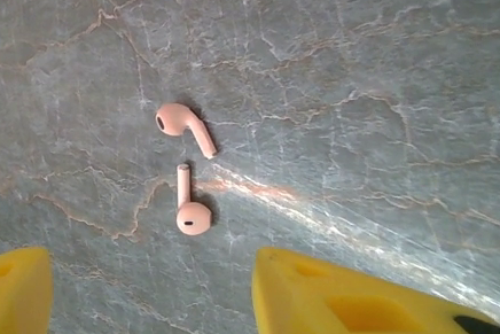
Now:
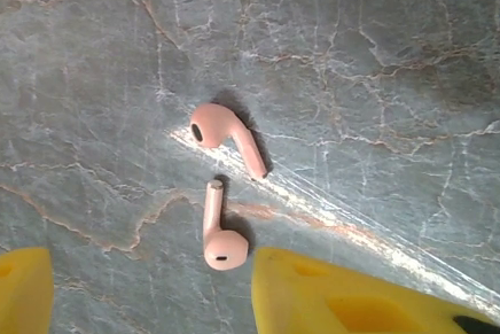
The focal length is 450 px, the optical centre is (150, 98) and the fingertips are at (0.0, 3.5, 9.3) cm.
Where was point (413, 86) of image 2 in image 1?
[300, 72]
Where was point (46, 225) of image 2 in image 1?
[71, 224]
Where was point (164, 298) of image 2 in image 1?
[159, 273]
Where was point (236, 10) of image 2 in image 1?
[185, 34]
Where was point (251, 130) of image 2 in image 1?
[203, 121]
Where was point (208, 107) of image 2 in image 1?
[169, 105]
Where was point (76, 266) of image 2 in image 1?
[94, 256]
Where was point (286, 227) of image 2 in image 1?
[235, 196]
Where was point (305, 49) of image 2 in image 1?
[231, 56]
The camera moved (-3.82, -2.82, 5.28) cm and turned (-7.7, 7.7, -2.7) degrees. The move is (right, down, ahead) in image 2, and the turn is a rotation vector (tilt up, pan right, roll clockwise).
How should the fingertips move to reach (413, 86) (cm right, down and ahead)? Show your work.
Match in image 1: (300, 72)
Lens distortion: small
Without the rotation = (300, 72) rotated by (7.7, -7.7, 2.7) degrees = (239, 18)
Parallax in x = 239 - 413 = -174 px
Pixels from centre = 239 - 150 = 89 px
Depth = (focal length * move right - pixels from centre * move ahead) / parallax = (450 * (-3.82) - 89 * 5.28) / (-174) = (-1719 - 469.92) / (-174) = -2188.92 / (-174) = 12.6 cm
Right of the camera = (x - centre x) * depth / focal length = (413 - 150) * 12.6 / 450 = 7.4 cm
Down from the camera = (y - centre y) * depth / focal length = (86 - 98) * 12.6 / 450 = -0.3 cm
Offset = (right, down, depth) - fingertips = (7.4, -0.3, 12.6) - (0.0, 3.5, 9.3) = (7.4, -3.8, 3.3) cm
If I closed now, would that point be between the fingertips? no
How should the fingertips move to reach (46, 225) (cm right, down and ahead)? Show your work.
Match in image 1: (71, 224)
Lens distortion: small
Without the rotation = (71, 224) rotated by (7.7, -7.7, 2.7) degrees = (5, 159)
Parallax in y = 159 - 225 = -66 px
Pixels from centre = 159 - 98 = 61 px
Depth = (focal length * move down - pixels from centre * move ahead) / parallax = (450 * (-2.82) - 61 * 5.28) / (-66) = (-1269 - 322.08) / (-66) = -1591.08 / (-66) = 24.1 cm
Right of the camera = (x - centre x) * depth / focal length = (46 - 150) * 24.1 / 450 = -5.6 cm
Down from the camera = (y - centre y) * depth / focal length = (225 - 98) * 24.1 / 450 = 6.8 cm
Offset = (right, down, depth) - fingertips = (-5.6, 6.8, 24.1) - (0.0, 3.5, 9.3) = (-5.6, 3.3, 14.8) cm
If I closed now, would that point be between the fingertips? no
